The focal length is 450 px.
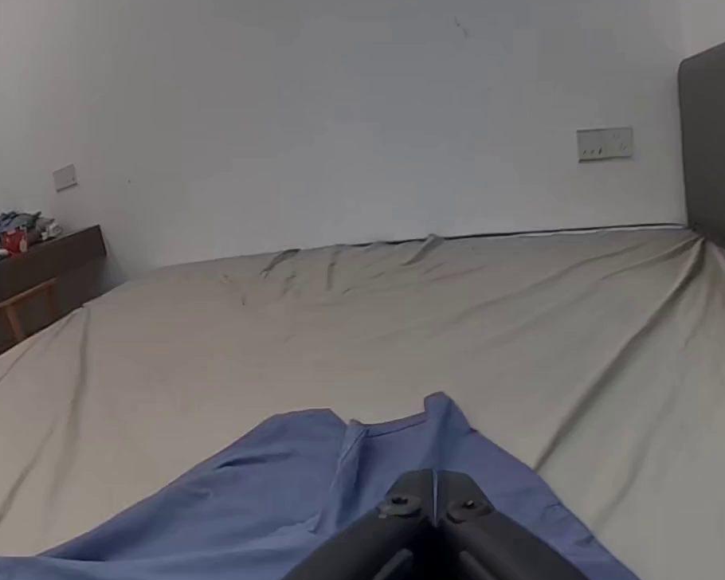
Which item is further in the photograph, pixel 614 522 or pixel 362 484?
pixel 362 484

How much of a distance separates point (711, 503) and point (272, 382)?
599mm

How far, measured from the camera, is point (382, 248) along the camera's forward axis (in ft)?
4.594

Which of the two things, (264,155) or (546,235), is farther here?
(264,155)

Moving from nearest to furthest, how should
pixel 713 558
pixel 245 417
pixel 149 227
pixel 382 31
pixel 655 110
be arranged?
pixel 713 558 → pixel 245 417 → pixel 655 110 → pixel 382 31 → pixel 149 227

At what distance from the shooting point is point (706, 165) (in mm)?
909

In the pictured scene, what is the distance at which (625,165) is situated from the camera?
3.792 feet

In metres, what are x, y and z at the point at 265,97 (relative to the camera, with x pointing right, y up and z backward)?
(-0.342, 0.642, -1.430)

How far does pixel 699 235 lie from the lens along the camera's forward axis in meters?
0.994

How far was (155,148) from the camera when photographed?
1.623 meters

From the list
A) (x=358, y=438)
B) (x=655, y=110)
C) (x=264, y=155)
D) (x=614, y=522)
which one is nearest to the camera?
(x=614, y=522)

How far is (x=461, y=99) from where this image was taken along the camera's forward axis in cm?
125.1

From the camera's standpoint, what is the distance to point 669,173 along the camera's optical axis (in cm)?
111.2

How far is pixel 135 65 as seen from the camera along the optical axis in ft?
5.054

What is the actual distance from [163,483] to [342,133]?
3.857ft

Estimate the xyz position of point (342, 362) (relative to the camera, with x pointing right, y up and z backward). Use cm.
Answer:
(-3.3, -11.3, -71.1)

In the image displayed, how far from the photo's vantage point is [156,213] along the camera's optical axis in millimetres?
1716

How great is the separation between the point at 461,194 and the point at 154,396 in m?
1.027

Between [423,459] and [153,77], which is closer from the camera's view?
[423,459]

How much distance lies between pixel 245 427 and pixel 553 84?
3.933ft

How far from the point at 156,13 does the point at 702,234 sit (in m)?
2.027

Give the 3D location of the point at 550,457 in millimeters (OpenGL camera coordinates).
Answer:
(183, -170, -406)

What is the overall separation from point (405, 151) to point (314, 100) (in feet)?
1.143
